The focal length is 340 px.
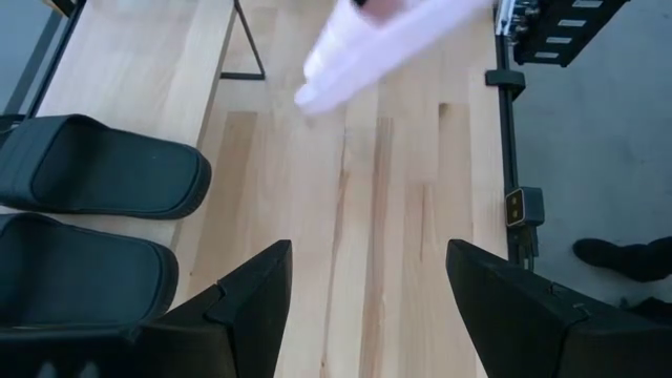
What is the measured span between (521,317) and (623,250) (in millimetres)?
1519

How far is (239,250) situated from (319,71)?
0.289 m

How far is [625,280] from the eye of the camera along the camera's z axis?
1.234 metres

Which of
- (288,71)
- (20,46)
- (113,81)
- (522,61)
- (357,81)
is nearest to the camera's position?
(357,81)

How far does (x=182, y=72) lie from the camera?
0.388 m

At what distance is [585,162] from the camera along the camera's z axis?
1.385 m

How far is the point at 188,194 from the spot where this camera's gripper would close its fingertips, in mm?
245

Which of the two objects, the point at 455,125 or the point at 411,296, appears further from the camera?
the point at 455,125

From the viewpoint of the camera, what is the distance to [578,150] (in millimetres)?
1402

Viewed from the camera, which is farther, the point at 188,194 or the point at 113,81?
the point at 113,81

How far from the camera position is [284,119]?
21.10 inches

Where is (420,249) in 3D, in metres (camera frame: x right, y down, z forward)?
(0.111, 0.077, 0.460)

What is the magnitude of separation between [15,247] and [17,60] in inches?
85.07

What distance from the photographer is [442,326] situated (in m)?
0.428

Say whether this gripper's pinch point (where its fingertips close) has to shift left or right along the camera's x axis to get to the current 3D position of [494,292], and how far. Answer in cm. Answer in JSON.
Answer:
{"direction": "right", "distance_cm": 2.6}

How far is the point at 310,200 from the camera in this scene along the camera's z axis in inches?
19.30

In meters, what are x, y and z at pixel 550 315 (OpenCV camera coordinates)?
(0.039, 0.023, 0.062)

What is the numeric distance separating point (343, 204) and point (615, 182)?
4.613ft

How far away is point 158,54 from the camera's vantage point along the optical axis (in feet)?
1.306

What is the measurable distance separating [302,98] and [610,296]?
1.445m

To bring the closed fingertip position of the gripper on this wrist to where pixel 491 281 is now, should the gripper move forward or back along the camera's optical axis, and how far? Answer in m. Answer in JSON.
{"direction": "back", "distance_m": 0.030}

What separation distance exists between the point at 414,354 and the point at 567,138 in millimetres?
1396

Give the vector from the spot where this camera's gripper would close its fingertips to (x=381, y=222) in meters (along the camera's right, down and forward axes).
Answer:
(0.050, 0.022, 0.365)

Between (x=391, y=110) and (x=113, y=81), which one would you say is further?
(x=391, y=110)

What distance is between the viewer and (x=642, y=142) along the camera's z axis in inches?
55.17

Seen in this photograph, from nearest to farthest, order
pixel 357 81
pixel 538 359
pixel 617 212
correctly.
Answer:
pixel 538 359
pixel 357 81
pixel 617 212

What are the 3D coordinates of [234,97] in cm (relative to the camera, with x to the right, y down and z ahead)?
(-17.0, -15.6, 55.3)
